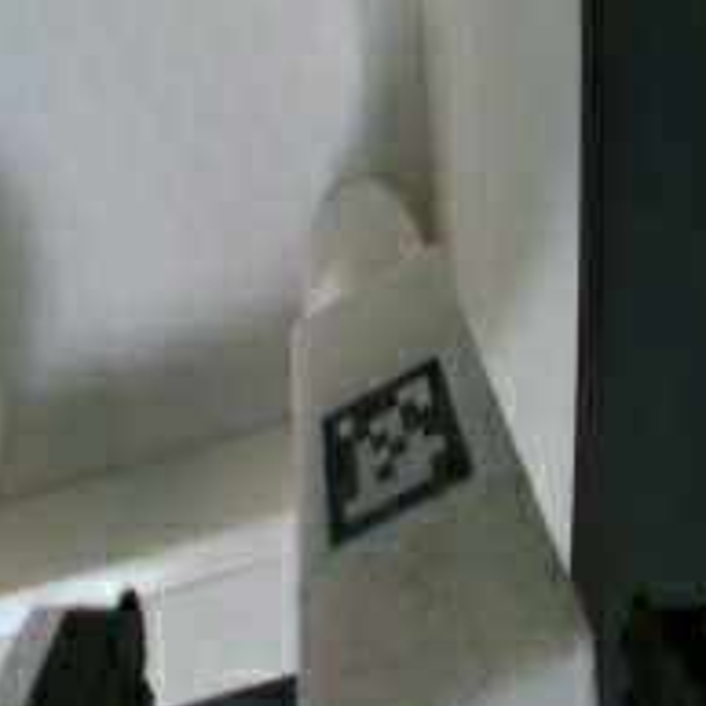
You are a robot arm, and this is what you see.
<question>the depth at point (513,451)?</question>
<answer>around 79 mm</answer>
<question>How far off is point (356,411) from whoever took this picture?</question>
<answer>around 95 mm</answer>
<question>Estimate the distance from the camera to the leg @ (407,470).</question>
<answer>around 83 mm</answer>
